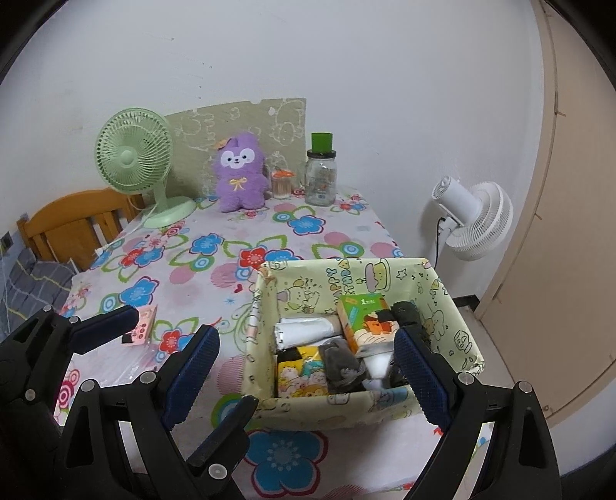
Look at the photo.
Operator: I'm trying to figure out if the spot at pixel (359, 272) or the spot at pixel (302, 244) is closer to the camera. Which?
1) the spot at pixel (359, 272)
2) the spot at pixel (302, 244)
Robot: 1) the spot at pixel (359, 272)
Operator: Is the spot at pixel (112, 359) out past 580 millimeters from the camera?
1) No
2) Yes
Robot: 1) No
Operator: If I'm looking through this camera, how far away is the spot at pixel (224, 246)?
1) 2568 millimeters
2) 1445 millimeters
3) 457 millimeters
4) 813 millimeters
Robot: 3) 457 millimeters
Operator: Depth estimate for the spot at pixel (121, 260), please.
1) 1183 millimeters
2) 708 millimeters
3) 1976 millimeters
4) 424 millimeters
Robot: 4) 424 millimeters
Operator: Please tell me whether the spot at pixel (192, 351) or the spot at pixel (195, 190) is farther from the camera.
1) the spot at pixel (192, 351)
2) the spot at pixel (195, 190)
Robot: 2) the spot at pixel (195, 190)
